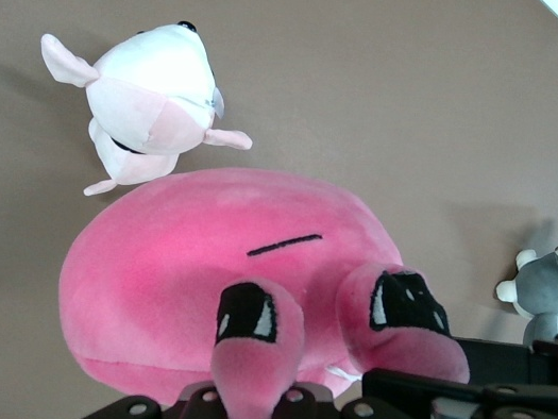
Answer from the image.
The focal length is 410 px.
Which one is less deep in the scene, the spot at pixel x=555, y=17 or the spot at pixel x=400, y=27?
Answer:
the spot at pixel x=400, y=27
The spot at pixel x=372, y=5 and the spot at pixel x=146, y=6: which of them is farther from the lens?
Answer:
the spot at pixel x=372, y=5
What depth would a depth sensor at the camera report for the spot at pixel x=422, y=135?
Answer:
approx. 61.7 cm
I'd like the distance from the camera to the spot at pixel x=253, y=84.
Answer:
approx. 51.0 cm
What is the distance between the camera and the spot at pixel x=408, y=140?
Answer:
approx. 61.0 cm
